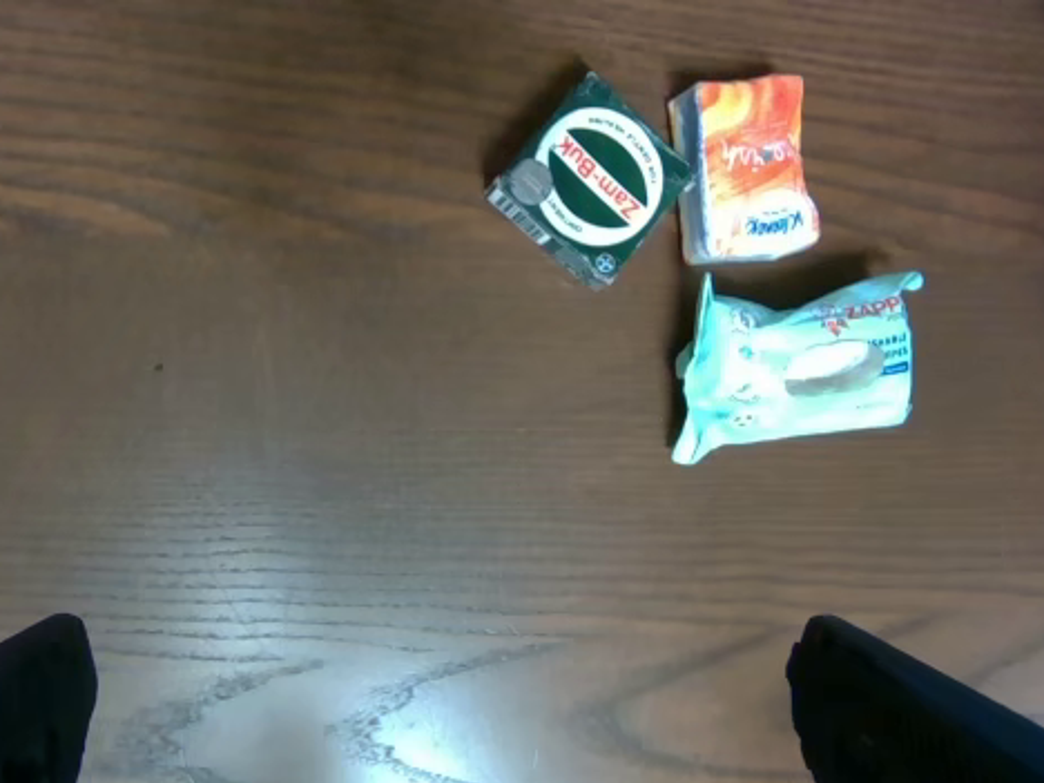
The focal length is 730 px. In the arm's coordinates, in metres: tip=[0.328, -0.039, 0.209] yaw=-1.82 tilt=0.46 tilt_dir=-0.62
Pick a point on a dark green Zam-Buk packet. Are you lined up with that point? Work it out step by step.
Dark green Zam-Buk packet: at (596, 179)
Going straight down, the gripper lands at: (342, 467)
Gap right in the image: about 0.100 m
Gap up in the image: about 0.120 m
Image right, in the arm's axes = (cos(yaw), sin(yaw)) = (cos(-1.82), sin(-1.82)) = (-0.247, -0.969)
Image up, in the arm's axes = (-sin(yaw), cos(yaw)) = (0.969, -0.247)
Move = gap right * image right + gap up * image up = 0.100 * (-0.247, -0.969) + 0.120 * (0.969, -0.247) = (0.092, -0.127) m
Target = tip + move = (0.328, -0.039) + (0.092, -0.127) = (0.420, -0.166) m
Length of the move = sqrt(0.092^2 + (-0.127)^2) = 0.157 m
Lined up (within 0.02 m)? 0.157 >= 0.02, so no
